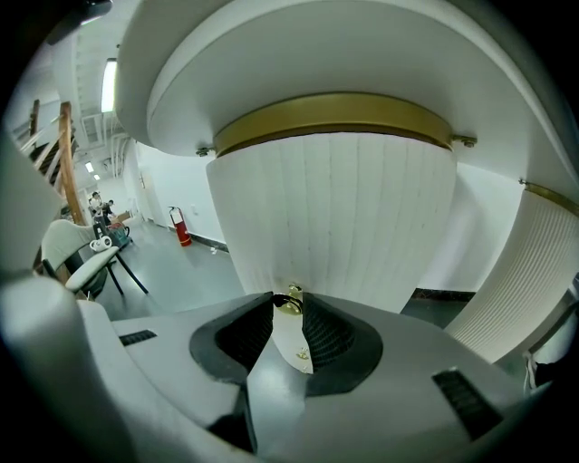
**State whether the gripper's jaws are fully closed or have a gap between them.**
The jaws are slightly open, with a gap between them.

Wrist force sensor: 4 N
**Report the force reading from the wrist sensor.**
4 N

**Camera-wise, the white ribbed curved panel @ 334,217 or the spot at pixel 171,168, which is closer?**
The white ribbed curved panel @ 334,217

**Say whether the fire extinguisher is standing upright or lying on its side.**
standing upright

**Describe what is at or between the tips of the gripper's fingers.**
a small shiny gold-coloured fitting

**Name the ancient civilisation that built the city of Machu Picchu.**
The Inca civilisation built Machu Picchu.

